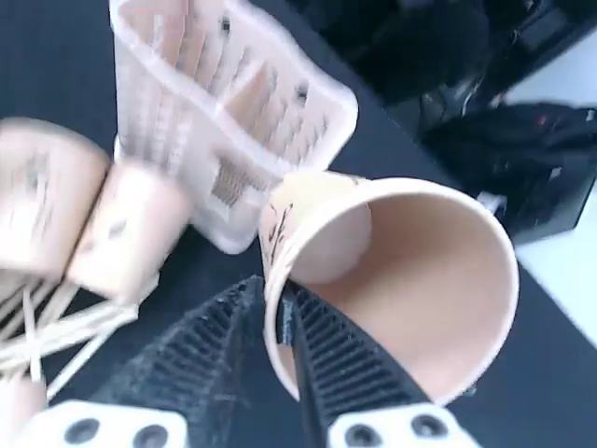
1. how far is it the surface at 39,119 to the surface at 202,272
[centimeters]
17.8 cm
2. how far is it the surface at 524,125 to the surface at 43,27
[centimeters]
111.4 cm
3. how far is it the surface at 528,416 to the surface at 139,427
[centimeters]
48.4 cm
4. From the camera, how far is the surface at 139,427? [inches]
2.9 in
